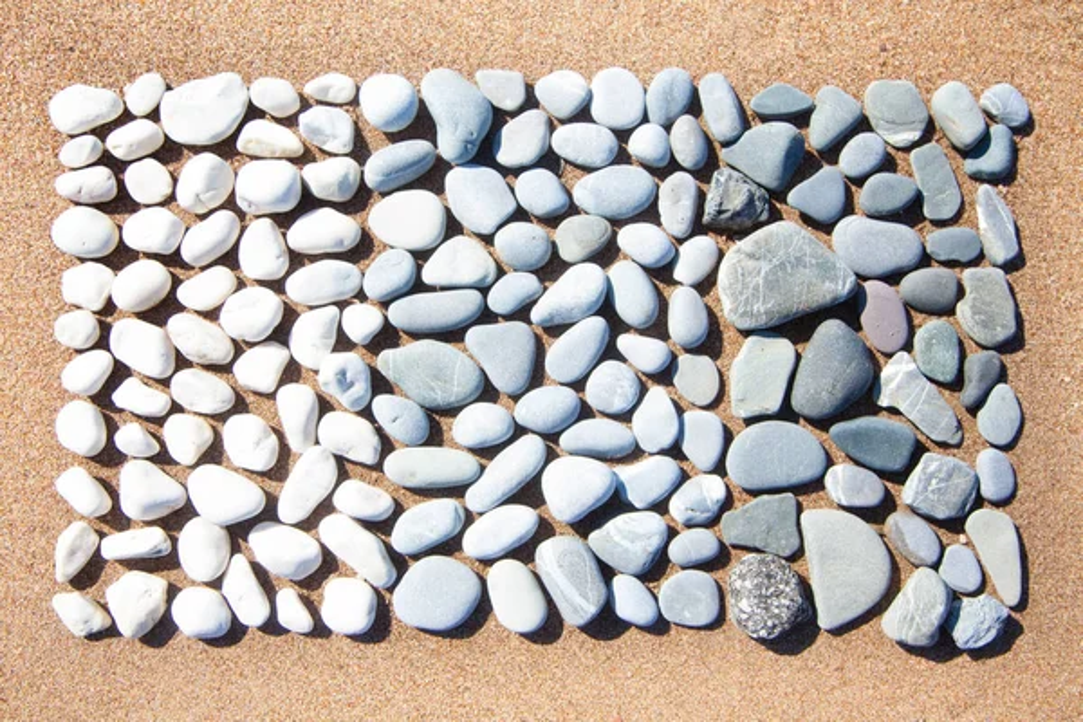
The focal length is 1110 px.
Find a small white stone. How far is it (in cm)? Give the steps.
Position in the image: (244, 592)
Opposite edges: (231, 558), (259, 625)
Apparent span = sqrt((259 - 231)^2 + (625 - 558)^2) = 73 px
Real span: about 3.5 cm
Distance = focal length * real span / apparent span = 1110 * 3.5 / 73 = 53.2 cm
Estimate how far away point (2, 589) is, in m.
0.54
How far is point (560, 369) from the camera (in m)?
0.54
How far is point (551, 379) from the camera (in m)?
0.55
